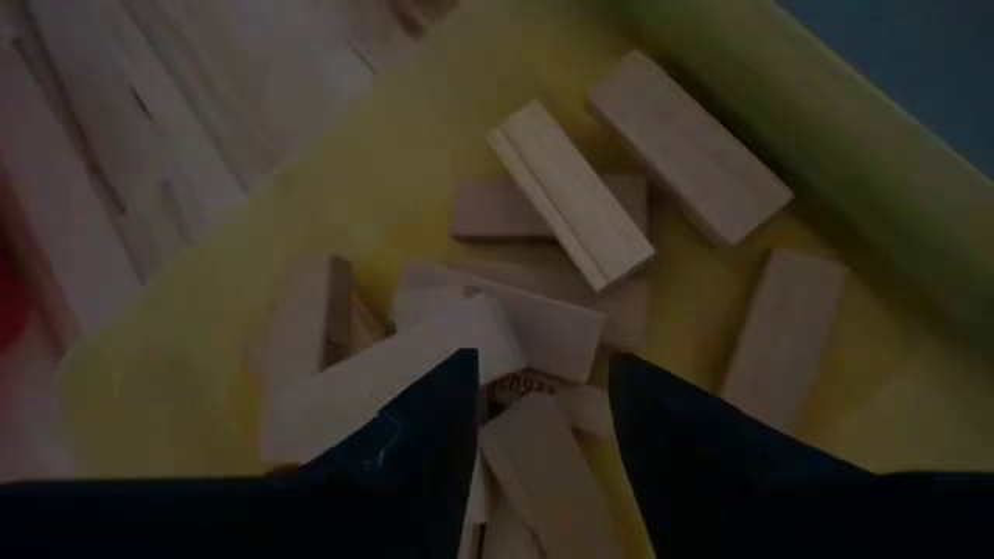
To bring the tool in line with the yellow tray at 157,381, nudge it left.
Measured from the fingertips, the pale rectangular block at 799,292 is 10 centimetres away.
Lining up the fingers on the plain tan wooden block at 730,191 means moving them 6 centimetres right and 3 centimetres up.
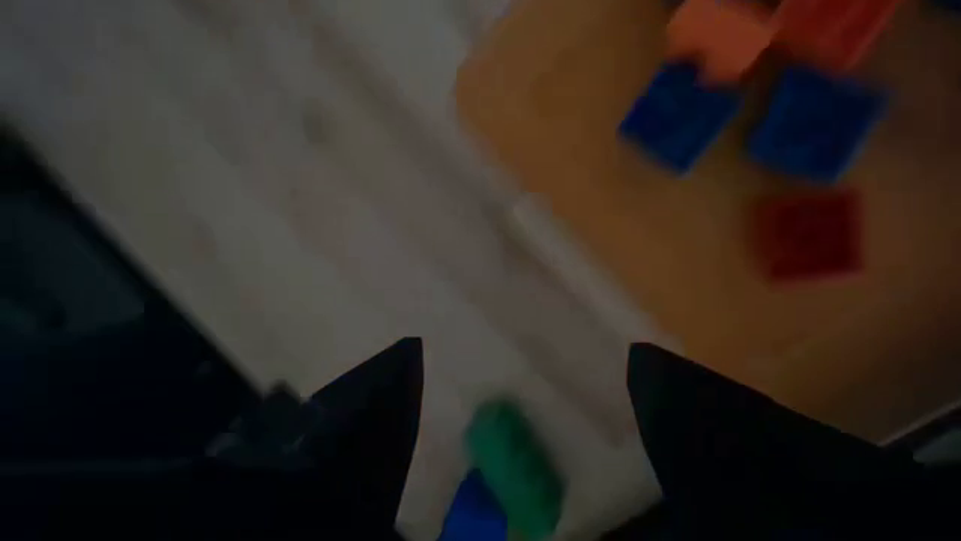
To bring the tool in line with the short blue brick at 679,117, nudge it right.
